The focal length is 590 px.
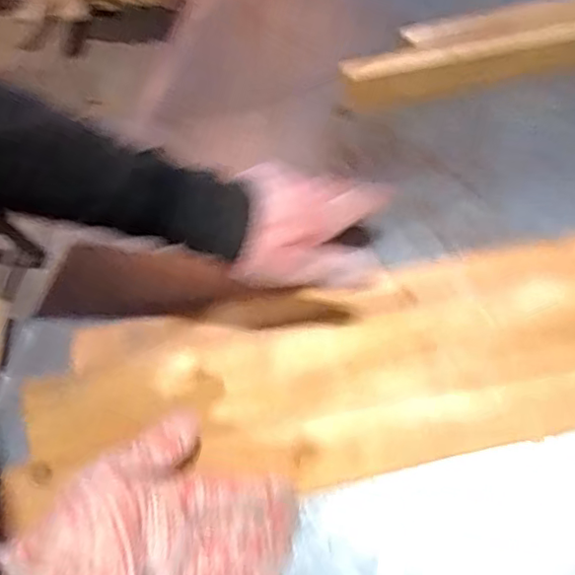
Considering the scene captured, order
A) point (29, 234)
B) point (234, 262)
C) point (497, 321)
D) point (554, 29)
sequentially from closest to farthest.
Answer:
point (234, 262) → point (497, 321) → point (554, 29) → point (29, 234)

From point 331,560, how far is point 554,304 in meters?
0.249

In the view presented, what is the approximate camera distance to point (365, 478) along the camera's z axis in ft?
1.435

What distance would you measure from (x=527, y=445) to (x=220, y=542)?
225mm

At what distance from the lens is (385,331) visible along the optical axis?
0.457 metres

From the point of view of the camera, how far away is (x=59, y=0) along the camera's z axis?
5.741 feet

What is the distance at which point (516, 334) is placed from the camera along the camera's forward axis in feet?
1.467

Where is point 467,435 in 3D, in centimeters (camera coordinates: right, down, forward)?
(13.3, 10.8, 43.9)

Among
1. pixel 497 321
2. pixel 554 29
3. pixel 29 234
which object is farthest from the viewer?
pixel 29 234

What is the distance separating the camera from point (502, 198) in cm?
53.6

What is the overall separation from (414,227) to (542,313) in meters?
0.137

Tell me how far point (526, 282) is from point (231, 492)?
0.890 feet

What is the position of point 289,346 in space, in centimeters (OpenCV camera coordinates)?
(0.3, 4.4, 46.2)

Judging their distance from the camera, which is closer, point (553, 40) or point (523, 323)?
point (523, 323)

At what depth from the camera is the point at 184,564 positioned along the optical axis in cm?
40.1

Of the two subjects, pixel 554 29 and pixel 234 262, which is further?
pixel 554 29

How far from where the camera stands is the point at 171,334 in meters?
0.493

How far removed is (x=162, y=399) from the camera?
0.461 meters

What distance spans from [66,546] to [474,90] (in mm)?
494

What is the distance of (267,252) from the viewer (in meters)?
0.405

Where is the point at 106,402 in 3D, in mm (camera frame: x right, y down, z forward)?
(-136, 85, 471)

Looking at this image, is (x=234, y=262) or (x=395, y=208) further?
(x=395, y=208)

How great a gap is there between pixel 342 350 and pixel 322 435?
6.3 centimetres
